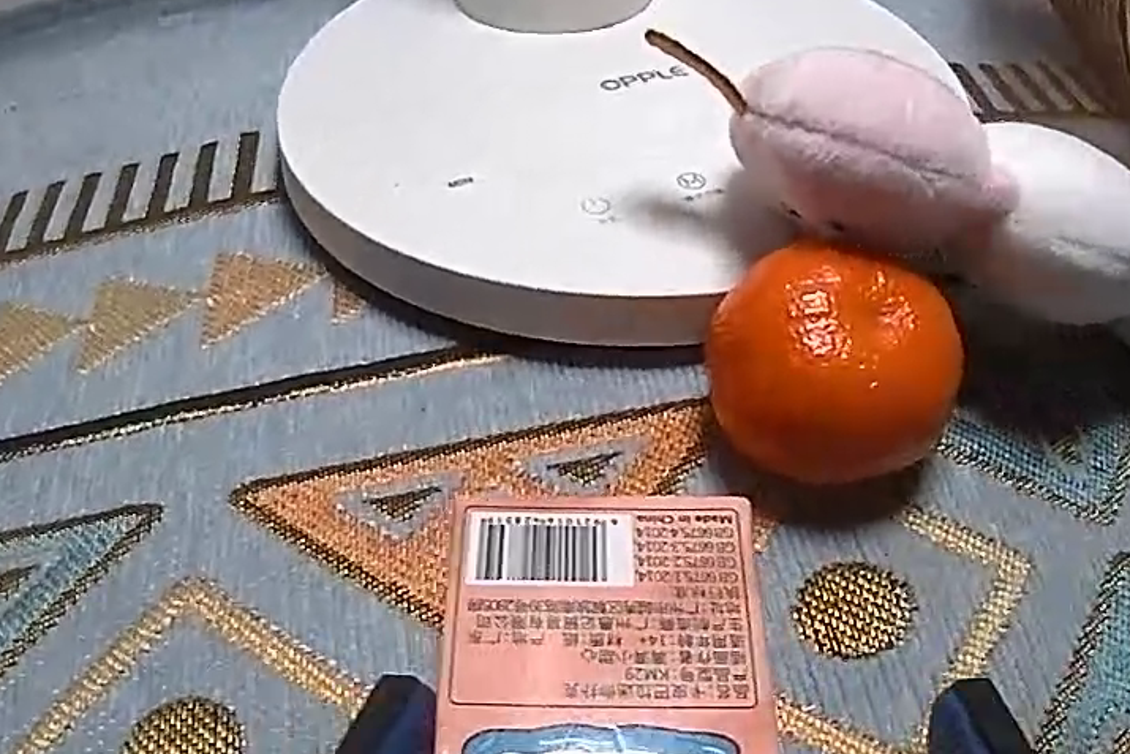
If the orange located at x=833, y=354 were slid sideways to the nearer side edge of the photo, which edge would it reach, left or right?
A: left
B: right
B
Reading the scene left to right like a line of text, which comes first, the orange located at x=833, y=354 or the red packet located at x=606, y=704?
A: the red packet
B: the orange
A
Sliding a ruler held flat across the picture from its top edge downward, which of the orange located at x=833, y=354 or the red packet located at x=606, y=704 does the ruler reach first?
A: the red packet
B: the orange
B
